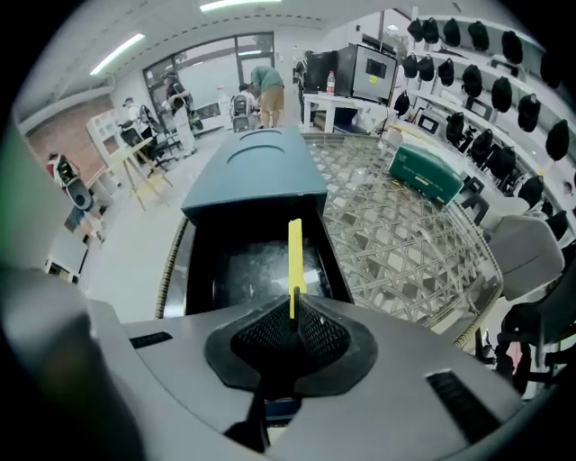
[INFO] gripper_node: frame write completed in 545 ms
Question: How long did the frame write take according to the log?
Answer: 545 ms

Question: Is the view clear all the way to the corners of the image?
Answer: No, the corners are dark and the view is distorted.

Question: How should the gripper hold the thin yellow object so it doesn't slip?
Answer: Firmly, with both fingers squeezing its sides.

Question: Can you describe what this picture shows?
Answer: A gripper holds a thin yellow object over an open dark container with a blue-grey lid on a patterned woven table, with people and a rack of hanging dark items in the room behind.

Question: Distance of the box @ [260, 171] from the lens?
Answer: approximately 145 millimeters

